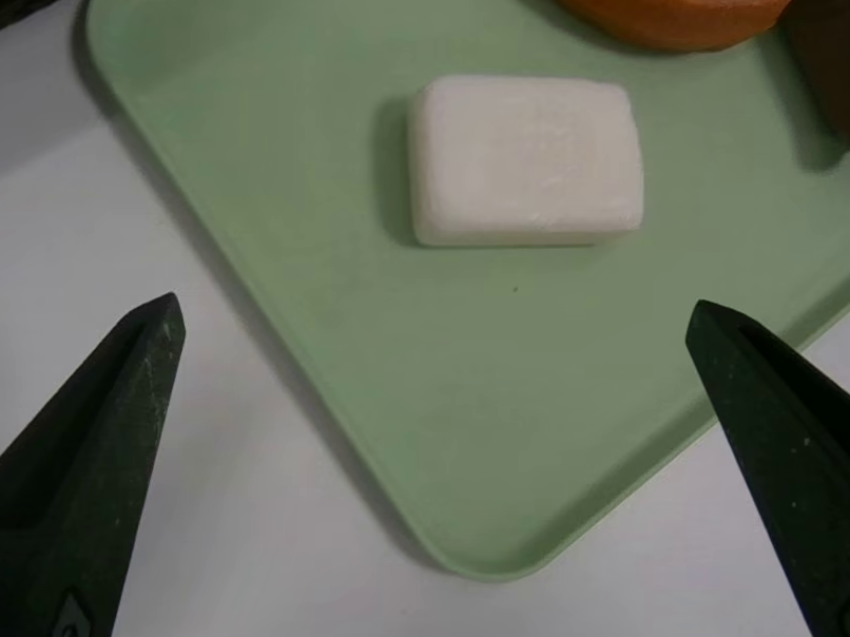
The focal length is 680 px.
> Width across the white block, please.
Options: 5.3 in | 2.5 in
2.5 in
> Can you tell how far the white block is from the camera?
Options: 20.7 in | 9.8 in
9.8 in
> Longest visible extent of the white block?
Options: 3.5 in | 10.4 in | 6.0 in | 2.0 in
3.5 in
